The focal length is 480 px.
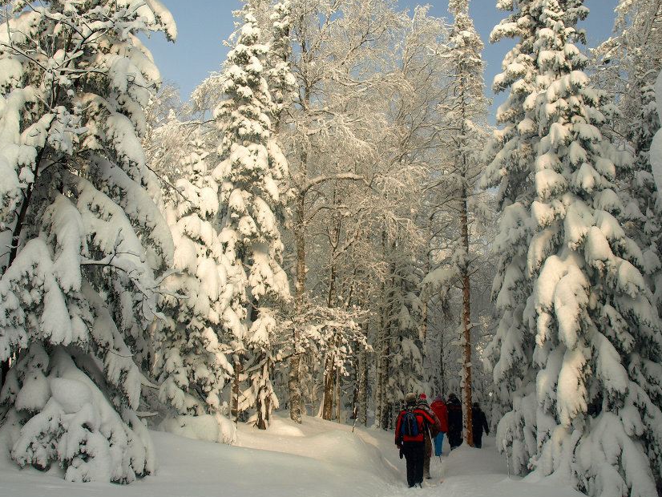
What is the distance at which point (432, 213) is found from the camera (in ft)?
66.3

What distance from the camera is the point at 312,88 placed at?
17.3 m

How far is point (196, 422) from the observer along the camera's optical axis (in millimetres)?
11383

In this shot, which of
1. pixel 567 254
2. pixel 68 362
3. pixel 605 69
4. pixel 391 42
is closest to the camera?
pixel 68 362

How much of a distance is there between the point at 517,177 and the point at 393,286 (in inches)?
516

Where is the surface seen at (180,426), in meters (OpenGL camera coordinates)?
(-3.41, -4.08, -11.28)

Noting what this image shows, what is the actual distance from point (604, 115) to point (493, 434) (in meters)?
19.3

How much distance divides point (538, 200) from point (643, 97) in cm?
450

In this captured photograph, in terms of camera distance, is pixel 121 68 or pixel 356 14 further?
pixel 356 14

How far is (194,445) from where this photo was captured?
880 centimetres

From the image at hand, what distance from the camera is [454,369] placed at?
118 ft

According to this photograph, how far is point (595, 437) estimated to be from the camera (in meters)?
9.10

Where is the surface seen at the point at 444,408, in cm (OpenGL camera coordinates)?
(392, -550, -1637)

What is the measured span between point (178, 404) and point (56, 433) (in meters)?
6.02

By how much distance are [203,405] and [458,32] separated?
1710cm

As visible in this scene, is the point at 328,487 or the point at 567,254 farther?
the point at 567,254

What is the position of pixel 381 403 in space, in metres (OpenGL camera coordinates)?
(2.62, -7.88, -24.37)

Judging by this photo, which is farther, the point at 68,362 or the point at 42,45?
the point at 42,45

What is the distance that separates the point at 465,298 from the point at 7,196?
14.7 meters

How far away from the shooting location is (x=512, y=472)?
38.3ft

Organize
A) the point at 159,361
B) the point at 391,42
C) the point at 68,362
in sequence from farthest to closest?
the point at 391,42 > the point at 159,361 > the point at 68,362

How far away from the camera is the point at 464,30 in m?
19.8

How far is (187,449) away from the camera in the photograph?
8541 millimetres
